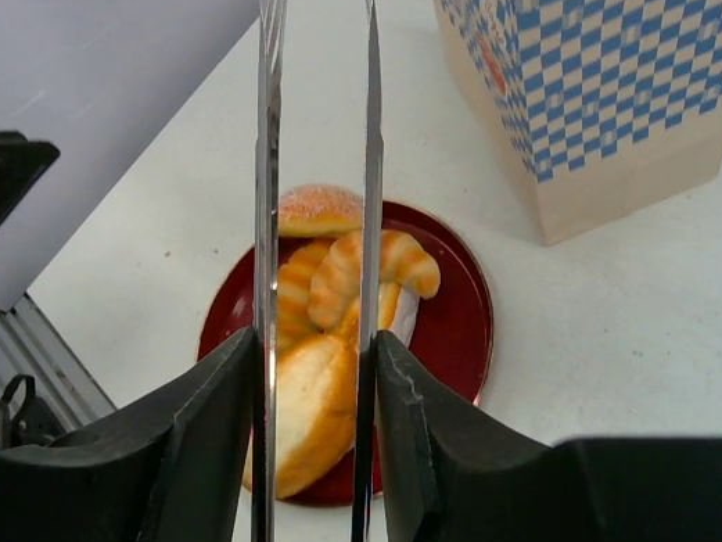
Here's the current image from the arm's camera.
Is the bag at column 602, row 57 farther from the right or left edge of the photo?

left

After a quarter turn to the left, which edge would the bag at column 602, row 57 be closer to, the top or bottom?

top

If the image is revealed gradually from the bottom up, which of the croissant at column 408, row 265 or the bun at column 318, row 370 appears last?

the croissant

